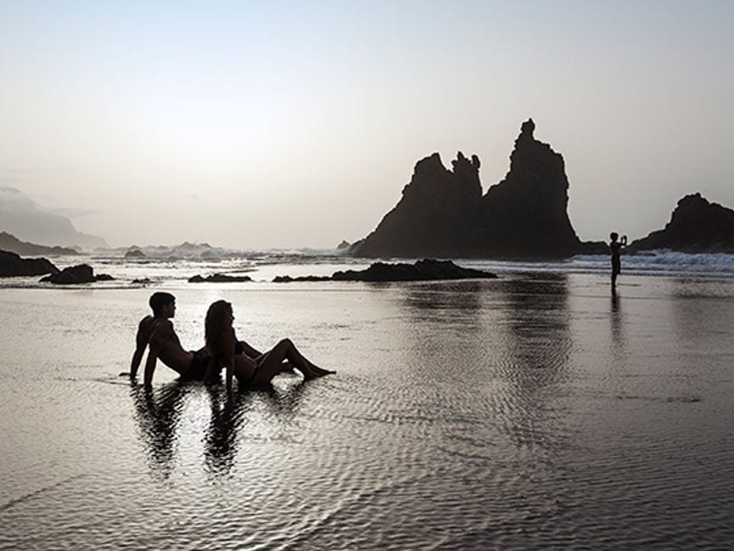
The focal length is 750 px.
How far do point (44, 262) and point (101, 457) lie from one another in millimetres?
46276

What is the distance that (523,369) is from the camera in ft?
32.7

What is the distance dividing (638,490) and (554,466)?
67 centimetres

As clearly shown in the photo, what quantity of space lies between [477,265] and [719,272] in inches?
1357

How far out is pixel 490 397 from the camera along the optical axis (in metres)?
7.97

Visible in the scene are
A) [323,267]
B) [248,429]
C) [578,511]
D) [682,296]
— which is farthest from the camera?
[323,267]

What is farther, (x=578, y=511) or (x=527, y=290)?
(x=527, y=290)

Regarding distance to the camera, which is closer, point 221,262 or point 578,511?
point 578,511

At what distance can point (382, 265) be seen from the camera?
4219 centimetres

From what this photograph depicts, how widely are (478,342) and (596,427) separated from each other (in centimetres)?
670

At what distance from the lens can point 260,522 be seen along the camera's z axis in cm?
417

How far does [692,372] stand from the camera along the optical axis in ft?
31.3

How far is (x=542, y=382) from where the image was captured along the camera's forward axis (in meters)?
8.93

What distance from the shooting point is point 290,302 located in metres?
23.8

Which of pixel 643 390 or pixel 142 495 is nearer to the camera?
pixel 142 495

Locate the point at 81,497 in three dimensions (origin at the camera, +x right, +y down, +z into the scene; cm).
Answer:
(-171, 133, 469)

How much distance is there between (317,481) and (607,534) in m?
1.87

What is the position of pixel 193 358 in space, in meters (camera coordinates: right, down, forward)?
(-2.13, 1.02, 9.50)

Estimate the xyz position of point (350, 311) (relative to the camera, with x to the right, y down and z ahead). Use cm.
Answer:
(-41, 95, 2046)

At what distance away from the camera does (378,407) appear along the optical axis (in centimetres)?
751

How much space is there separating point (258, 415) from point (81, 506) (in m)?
2.81

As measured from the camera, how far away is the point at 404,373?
9.72 metres

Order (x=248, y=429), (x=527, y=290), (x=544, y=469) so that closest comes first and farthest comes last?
(x=544, y=469), (x=248, y=429), (x=527, y=290)
